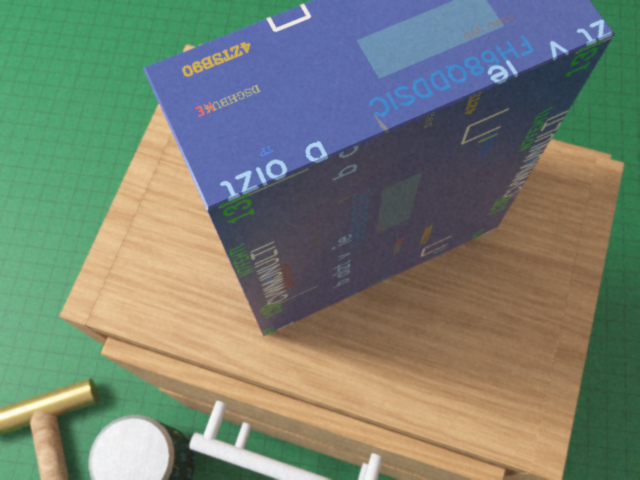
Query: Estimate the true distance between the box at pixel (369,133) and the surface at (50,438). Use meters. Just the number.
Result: 0.58
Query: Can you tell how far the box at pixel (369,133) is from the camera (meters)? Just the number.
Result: 0.24
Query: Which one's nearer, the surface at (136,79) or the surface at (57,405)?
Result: surface at (57,405)
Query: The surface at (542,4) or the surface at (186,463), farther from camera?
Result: surface at (186,463)
